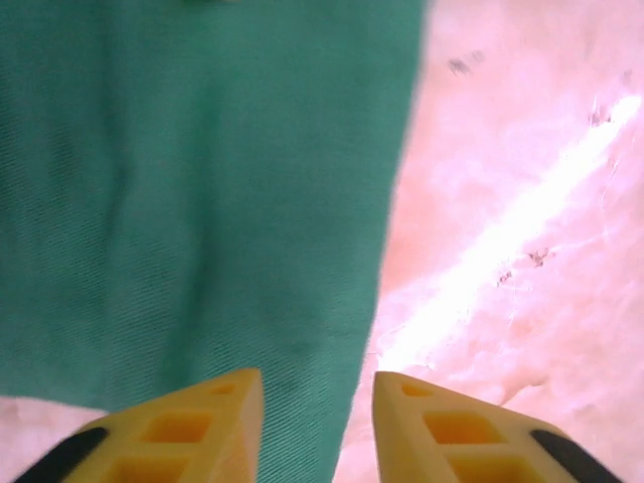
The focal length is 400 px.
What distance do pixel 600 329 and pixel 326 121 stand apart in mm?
145

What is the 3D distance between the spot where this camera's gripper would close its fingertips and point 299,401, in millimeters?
62

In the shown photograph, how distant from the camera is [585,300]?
0.164m

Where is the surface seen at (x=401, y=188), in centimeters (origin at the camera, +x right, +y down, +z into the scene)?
(3.4, -2.2, 15.6)

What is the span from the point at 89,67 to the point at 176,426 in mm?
134

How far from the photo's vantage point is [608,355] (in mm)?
170

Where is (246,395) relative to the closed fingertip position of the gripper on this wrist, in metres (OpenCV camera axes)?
(-0.014, -0.005, -0.018)

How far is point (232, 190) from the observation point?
0.148 m

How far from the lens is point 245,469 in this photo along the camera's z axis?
0.248 feet

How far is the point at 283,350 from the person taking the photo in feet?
0.492

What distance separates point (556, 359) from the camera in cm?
17.1

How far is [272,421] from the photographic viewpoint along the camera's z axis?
0.477 ft

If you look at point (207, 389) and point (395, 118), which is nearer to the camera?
point (207, 389)

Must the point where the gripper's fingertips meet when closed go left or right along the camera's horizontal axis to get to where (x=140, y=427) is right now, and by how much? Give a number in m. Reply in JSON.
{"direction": "left", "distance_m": 0.030}

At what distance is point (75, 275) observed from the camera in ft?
0.519

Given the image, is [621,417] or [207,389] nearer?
[207,389]

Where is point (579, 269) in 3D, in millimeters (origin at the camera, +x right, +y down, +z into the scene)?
(108, 10, 161)

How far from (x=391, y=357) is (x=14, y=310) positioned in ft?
0.533

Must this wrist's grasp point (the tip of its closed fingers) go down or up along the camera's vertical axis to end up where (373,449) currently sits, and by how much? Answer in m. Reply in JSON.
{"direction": "down", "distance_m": 0.064}

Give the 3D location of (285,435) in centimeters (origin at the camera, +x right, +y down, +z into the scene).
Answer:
(-1.1, 7.2, 14.8)

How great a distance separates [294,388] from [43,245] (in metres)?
0.115

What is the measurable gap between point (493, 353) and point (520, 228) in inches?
2.21

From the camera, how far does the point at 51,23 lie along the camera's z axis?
14.0cm

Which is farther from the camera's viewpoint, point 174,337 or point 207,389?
point 174,337

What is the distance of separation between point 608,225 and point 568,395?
0.078 meters
